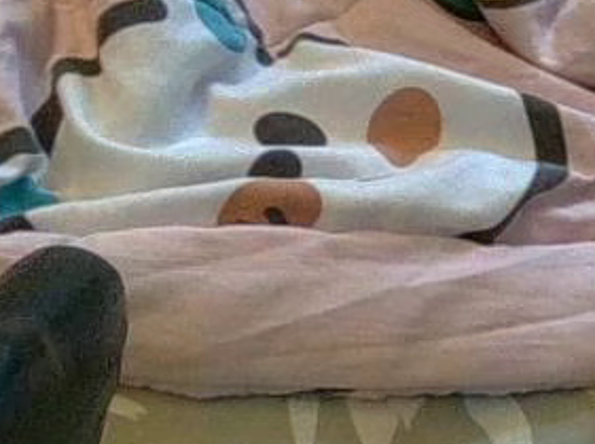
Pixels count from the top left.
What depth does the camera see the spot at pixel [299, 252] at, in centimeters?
roughly 25.2 centimeters
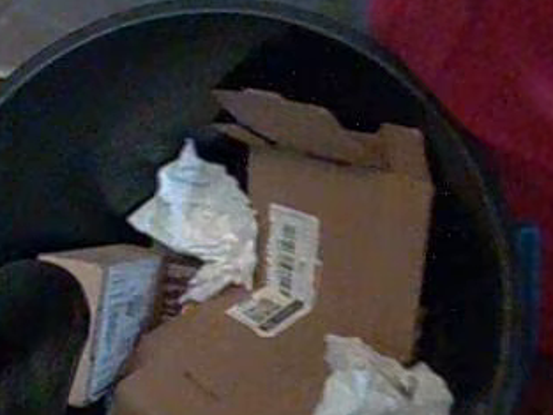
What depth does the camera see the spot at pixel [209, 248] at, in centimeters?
roughly 47.2 centimeters
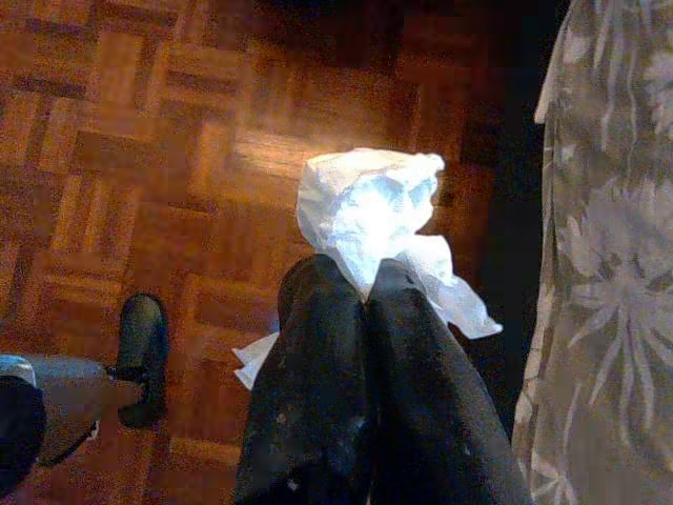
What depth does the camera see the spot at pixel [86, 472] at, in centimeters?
roughly 66.5 centimeters
